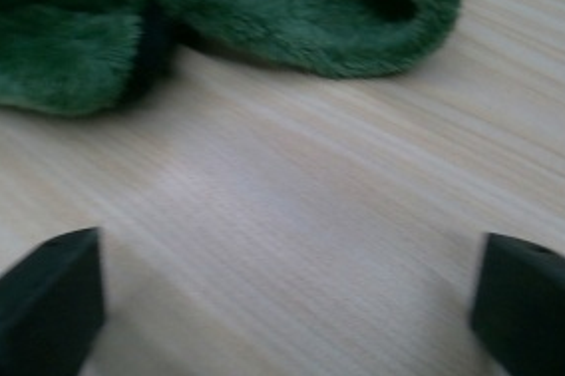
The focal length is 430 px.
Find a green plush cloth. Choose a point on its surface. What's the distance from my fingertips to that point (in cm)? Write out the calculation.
Where the fingertips would meet: at (278, 241), depth: about 11.2 cm
Green plush cloth: at (337, 26), depth: about 13.7 cm
Ahead = object depth - fingertip depth = 13.7 - 11.2 = 2.5 cm
Right of the fingertips: about 2.1 cm
Down from the fingertips: about -6.7 cm
Distance = sqrt(ahead^2 + right^2 + down^2) = sqrt(2.5^2 + 2.1^2 + (-6.7)^2) = 7.5 cm
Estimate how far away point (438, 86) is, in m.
0.135
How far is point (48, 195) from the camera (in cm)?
11.7
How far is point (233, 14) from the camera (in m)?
0.132
